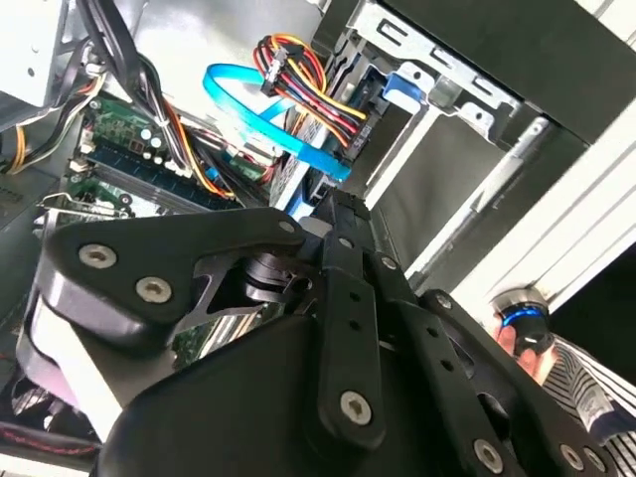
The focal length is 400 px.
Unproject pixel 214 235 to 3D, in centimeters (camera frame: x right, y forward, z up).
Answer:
(-2.4, 9.3, 0.0)

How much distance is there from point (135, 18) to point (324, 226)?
199 millimetres

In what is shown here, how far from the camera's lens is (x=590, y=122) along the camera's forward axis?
0.167 m

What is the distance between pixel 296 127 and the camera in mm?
262

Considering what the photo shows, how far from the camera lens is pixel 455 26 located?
14.5cm

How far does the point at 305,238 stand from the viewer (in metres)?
0.117

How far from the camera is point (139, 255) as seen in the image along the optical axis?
0.076m

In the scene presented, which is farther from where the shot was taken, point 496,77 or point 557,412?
point 496,77

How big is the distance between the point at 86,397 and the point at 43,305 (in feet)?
0.058

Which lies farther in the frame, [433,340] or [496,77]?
[496,77]

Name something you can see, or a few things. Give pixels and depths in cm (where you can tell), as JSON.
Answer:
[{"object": "blue data cable", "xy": [269, 120]}, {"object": "blue-ringed button", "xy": [522, 316], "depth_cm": 43.4}]

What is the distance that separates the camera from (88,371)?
64mm

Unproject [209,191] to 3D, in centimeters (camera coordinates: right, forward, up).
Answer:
(-9.2, 33.9, 3.9)

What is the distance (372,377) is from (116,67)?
0.756 ft

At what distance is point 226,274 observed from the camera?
106 mm

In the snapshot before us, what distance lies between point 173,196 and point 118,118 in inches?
2.93

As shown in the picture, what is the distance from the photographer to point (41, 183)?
0.333m

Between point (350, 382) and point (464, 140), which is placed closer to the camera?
point (350, 382)
